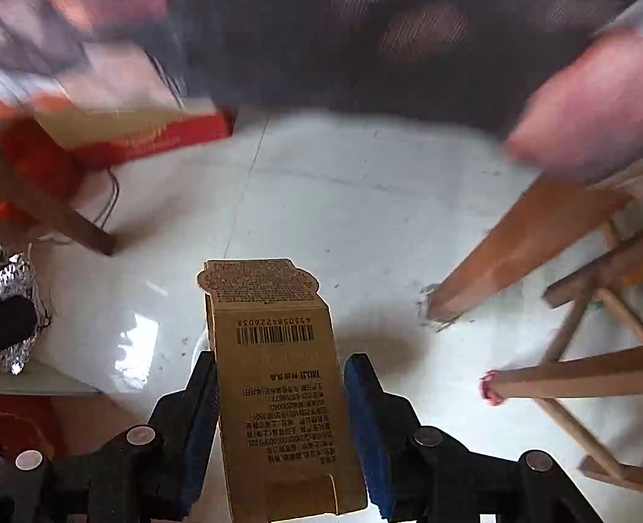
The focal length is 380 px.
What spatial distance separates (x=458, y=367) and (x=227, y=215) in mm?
512

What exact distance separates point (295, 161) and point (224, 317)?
25.93 inches

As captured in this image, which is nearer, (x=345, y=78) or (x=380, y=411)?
(x=380, y=411)

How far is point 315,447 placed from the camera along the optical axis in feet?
0.339

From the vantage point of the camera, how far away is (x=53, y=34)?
11.0cm

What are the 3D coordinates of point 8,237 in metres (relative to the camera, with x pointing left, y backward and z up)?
(0.765, -0.697, 0.066)

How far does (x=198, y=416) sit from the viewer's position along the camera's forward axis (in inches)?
3.41

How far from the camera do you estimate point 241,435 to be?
0.329 ft

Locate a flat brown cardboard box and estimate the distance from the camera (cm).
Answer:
(284, 400), 10.9 cm

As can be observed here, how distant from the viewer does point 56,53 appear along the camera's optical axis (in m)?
0.122

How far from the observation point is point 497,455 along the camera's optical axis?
0.562 metres

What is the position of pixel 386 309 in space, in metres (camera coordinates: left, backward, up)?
(-0.113, -0.649, -0.082)

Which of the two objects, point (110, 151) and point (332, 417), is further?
point (110, 151)

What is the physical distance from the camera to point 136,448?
6.8 centimetres

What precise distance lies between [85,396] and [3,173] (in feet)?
1.488

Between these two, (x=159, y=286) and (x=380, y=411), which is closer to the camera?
(x=380, y=411)

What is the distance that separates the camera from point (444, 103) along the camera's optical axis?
0.133 m

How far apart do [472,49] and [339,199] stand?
24.10 inches
